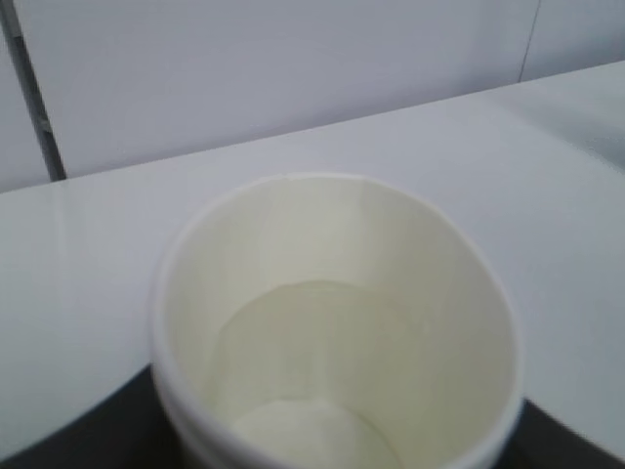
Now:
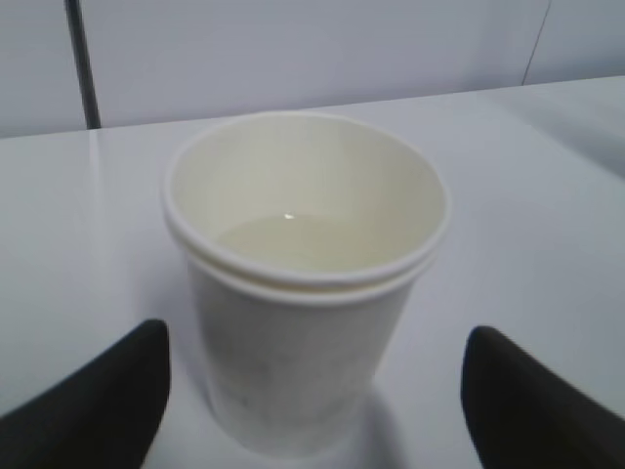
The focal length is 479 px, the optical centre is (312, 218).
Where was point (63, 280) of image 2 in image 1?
[26, 387]
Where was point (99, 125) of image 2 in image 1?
[64, 175]
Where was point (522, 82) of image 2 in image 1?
[519, 78]
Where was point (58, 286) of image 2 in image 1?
[19, 396]
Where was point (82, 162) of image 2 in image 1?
[45, 223]
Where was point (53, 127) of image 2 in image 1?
[10, 182]
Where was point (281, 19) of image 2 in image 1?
[258, 37]
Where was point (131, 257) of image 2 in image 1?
[106, 345]
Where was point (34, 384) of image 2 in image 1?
out of view
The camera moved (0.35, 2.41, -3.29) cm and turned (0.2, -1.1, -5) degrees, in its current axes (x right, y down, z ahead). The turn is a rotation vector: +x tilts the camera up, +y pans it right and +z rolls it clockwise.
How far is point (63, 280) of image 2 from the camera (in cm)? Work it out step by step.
In image 1: (26, 387)
Lens distortion: small
With the camera's turn undone = (26, 387) rotated by (-0.2, 1.1, 5) degrees = (25, 362)
Disparity in y = 362 - 280 = 82 px
Pixels from centre = 362 - 218 = 144 px
Depth = (focal length * move down - pixels from centre * move ahead) / disparity = (479 * 2.41 - 144 * (-3.29)) / 82 = (1154.39 - (-473.76)) / 82 = 1628.15 / 82 = 19.9 cm
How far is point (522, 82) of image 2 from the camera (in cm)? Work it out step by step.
In image 1: (519, 78)
Lens distortion: small
With the camera's turn undone = (519, 78) rotated by (-0.2, 1.1, 5) degrees = (541, 98)
Disparity in x = 541 - 522 = 19 px
Pixels from centre = 541 - 312 = 229 px
Depth = (focal length * move right - pixels from centre * move ahead) / disparity = (479 * 0.35 - 229 * (-3.29)) / 19 = (167.65 - (-753.41)) / 19 = 921.06 / 19 = 48.5 cm
